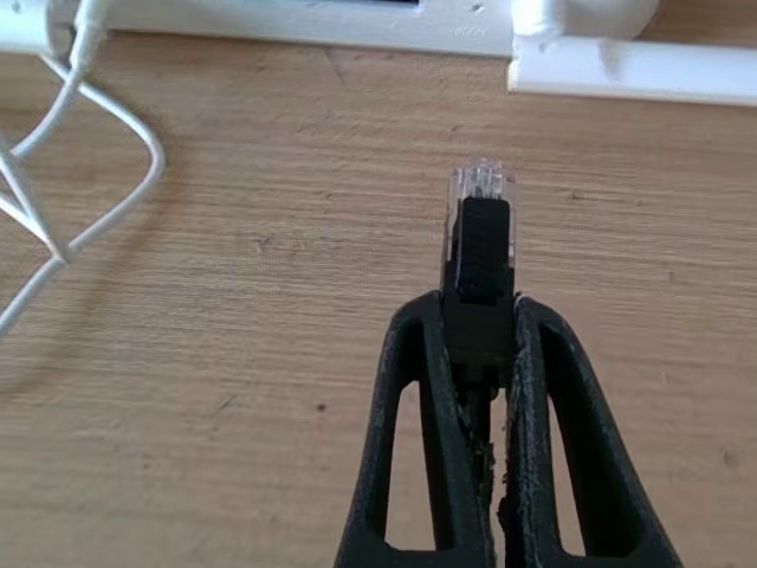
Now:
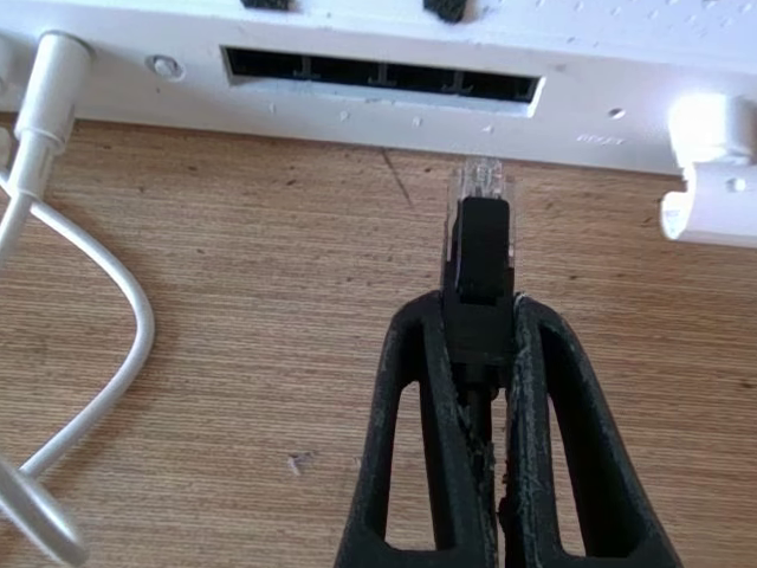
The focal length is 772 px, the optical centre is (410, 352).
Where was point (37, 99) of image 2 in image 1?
[88, 3]
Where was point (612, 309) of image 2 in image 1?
[482, 149]
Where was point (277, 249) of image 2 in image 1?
[250, 111]
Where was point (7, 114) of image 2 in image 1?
[69, 21]
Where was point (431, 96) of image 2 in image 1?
[351, 1]
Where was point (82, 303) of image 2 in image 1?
[117, 148]
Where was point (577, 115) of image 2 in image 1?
[452, 11]
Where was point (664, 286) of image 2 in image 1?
[520, 134]
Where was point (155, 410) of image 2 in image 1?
[167, 213]
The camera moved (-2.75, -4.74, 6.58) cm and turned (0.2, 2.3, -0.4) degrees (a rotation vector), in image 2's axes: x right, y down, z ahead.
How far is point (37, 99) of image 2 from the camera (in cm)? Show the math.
Match in image 1: (88, 3)
Lens distortion: small
With the camera's turn undone = (88, 3) rotated by (-0.2, -2.3, 0.4) degrees = (54, -2)
Shift in y = -2 − 99 = -101 px
Pixels from centre = -2 − 352 = -354 px
Depth = (focal length × move down − pixels from centre × move ahead) / shift = (772 × (-4.74) − (-354) × 6.58) / (-101) = (-3659.28 − (-2329.32)) / (-101) = -1329.96 / (-101) = 13.2 cm
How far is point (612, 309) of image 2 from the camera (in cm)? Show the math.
Match in image 1: (482, 149)
Lens distortion: small
With the camera's turn undone = (482, 149) rotated by (-0.2, -2.3, 0.4) degrees = (452, 153)
Shift in x = 452 − 612 = -160 px
Pixels from centre = 452 − 410 = 42 px
Depth = (focal length × move right − pixels from centre × move ahead) / shift = (772 × (-2.75) − 42 × 6.58) / (-160) = (-2123 − 276.36) / (-160) = -2399.36 / (-160) = 15.0 cm
